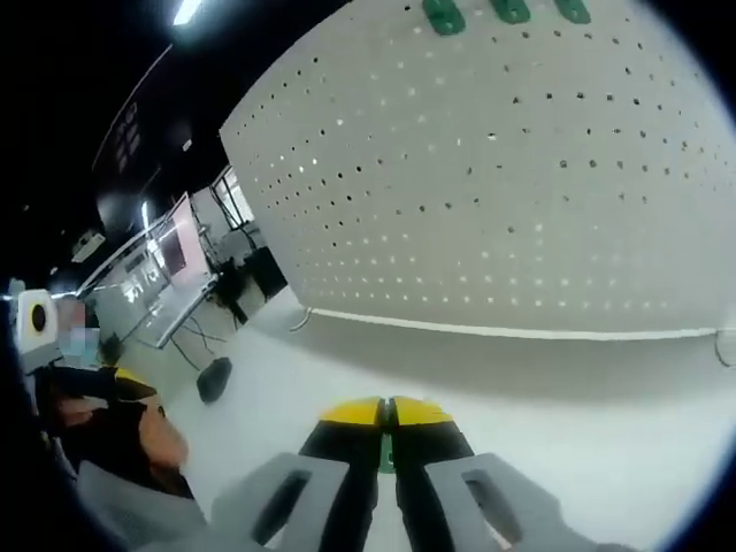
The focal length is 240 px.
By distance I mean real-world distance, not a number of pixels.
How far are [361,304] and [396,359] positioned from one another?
10.0 centimetres

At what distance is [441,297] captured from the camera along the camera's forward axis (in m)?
0.264

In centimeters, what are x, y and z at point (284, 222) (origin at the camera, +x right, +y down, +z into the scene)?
(-14.3, -8.6, 32.3)

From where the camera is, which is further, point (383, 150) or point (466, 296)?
point (466, 296)

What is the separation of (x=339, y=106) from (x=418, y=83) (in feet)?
0.258

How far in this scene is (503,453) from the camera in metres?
0.143

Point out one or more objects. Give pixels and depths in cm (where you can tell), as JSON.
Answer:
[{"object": "green hook", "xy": [389, 455]}, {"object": "pegboard", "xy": [516, 207], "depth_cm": 16.7}]

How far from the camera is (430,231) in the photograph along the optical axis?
221 mm

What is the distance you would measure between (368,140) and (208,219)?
5.668m

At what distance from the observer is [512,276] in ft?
0.670

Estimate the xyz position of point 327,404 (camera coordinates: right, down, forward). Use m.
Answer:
(-0.066, 0.140, 0.251)

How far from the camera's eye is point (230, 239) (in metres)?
4.209

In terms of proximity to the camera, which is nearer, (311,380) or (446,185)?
(446,185)

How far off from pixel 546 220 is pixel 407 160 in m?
0.126

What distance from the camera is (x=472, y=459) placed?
0.052 meters

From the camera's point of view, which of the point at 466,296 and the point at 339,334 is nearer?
the point at 466,296

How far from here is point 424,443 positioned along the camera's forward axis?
0.212 feet

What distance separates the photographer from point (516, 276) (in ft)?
0.662
